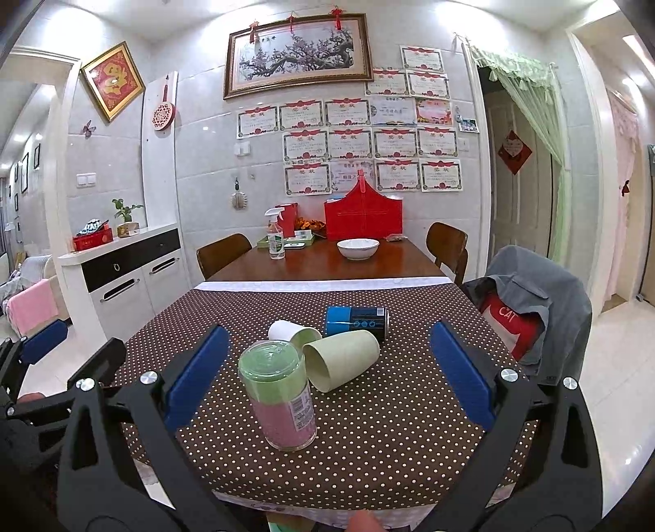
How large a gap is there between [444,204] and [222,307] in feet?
4.503

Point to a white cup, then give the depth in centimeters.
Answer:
(293,334), 38.1 centimeters

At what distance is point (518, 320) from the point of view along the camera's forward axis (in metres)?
0.566

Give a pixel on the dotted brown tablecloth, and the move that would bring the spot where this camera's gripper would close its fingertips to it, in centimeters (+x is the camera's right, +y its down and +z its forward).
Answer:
(389, 430), offset (7.5, 18.9, 12.5)

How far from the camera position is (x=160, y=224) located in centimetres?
158.8

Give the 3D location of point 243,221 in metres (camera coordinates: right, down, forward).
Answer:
(-0.554, -0.199, 1.566)

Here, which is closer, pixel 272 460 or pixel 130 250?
pixel 272 460

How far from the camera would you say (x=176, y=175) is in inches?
59.68

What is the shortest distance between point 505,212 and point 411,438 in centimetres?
252.0

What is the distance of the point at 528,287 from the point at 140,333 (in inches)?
41.90

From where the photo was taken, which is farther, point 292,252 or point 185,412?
point 292,252

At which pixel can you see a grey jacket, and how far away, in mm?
[532,303], 528 mm

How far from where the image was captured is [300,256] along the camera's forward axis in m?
1.081

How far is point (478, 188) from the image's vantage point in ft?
4.575

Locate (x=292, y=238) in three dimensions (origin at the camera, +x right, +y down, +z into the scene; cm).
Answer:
(-19.8, -7.3, 135.8)

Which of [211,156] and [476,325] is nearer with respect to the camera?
[476,325]

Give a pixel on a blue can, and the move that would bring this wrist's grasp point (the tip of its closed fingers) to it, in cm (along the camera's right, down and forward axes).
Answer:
(356, 321), offset (4.8, 8.7, 30.6)

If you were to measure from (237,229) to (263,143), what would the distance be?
57.7cm

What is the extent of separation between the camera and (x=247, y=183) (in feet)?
4.923

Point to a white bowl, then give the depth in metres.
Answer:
(358,249), 0.943 metres

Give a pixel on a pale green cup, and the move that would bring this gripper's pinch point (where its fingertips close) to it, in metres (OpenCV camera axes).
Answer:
(342, 360), offset (0.017, 0.112, 0.193)

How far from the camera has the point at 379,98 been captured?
4.283 feet

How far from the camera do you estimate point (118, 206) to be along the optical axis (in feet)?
3.710
